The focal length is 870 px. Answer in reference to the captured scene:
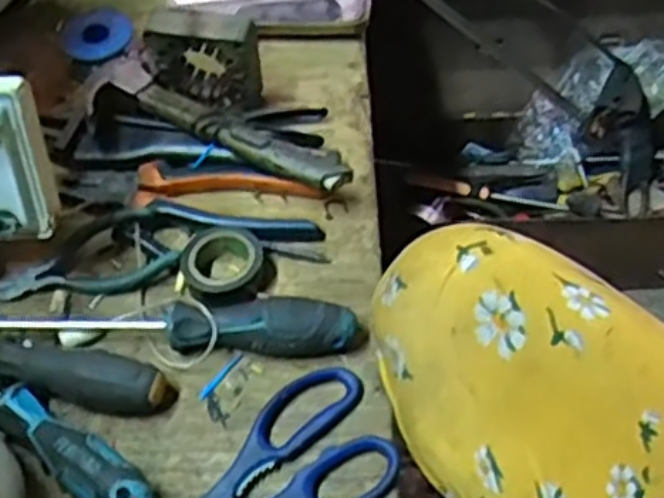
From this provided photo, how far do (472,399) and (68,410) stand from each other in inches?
9.34

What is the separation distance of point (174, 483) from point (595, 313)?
0.824 ft

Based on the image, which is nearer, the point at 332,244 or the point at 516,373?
the point at 516,373

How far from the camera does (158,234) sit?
591mm

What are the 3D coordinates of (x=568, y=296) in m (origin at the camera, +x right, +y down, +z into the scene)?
(0.127, 0.026, 0.464)

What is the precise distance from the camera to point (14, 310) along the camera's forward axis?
0.566 m

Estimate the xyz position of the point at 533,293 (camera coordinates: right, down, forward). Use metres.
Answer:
(0.108, 0.024, 0.461)

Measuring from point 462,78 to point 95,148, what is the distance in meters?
0.470

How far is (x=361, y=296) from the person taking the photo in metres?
0.560

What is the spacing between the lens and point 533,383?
44.7 centimetres

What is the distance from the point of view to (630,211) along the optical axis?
90.6cm

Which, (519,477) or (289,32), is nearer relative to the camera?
(519,477)

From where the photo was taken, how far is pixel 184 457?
1.646 ft

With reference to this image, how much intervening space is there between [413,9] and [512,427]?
55.7 centimetres

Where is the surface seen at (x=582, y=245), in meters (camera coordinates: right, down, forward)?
(0.252, -0.004, 0.869)

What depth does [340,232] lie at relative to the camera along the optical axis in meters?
0.582

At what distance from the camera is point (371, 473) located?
1.618 ft

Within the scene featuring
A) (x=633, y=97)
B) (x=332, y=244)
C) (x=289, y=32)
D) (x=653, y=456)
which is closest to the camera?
(x=653, y=456)

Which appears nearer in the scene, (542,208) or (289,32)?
(289,32)

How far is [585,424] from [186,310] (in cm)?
23.6

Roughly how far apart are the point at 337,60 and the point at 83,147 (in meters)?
0.203

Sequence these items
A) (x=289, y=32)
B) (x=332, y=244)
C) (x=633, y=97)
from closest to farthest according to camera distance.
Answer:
(x=332, y=244) → (x=289, y=32) → (x=633, y=97)

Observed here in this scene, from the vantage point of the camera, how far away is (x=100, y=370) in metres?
0.499
